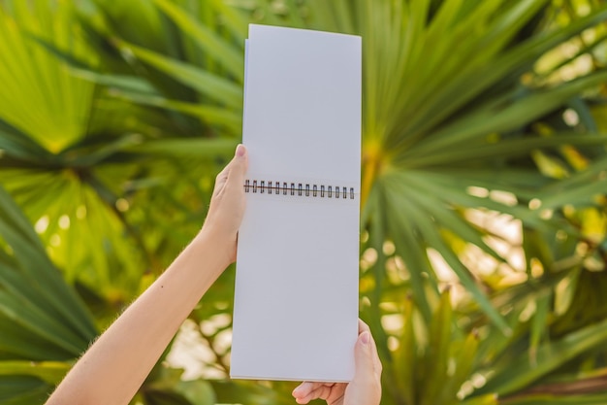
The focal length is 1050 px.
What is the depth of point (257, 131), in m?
1.303
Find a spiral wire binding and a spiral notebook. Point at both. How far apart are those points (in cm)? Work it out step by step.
Spiral wire binding: pixel (298, 189), depth ≈ 128.6 cm
Spiral notebook: pixel (298, 209), depth ≈ 128.3 cm
Gap in the image plane ≈ 2.4 cm
Depth gap = 128.6 - 128.3 = 0.3 cm
Straight-line distance = √(gap in the image plane² + depth gap²) = √(2.4² + 0.3²) = 2.4 cm
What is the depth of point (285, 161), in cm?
129.3
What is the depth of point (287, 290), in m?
1.263
